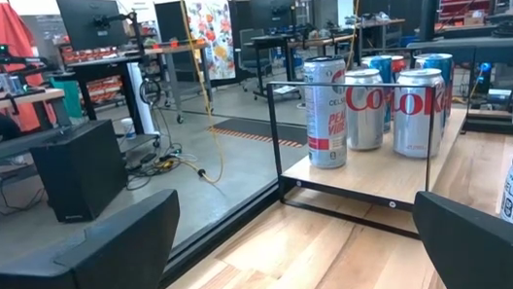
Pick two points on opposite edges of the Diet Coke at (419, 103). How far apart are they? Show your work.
True span ≈ 12.2 cm
Edge pixels: (419, 69), (419, 157)
Apparent span = 157 - 69 = 88 px
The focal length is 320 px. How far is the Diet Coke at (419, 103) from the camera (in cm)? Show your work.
Distance = focal length · true span / apparent span = 320 · 12.2 / 88 = 44.4 cm
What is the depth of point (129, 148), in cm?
270.5
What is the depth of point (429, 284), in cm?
29.7
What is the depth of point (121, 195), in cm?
220.6
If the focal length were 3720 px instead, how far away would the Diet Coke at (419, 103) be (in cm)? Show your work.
Distance = focal length · true span / apparent span = 3720 · 12.2 / 88 = 515.7 cm
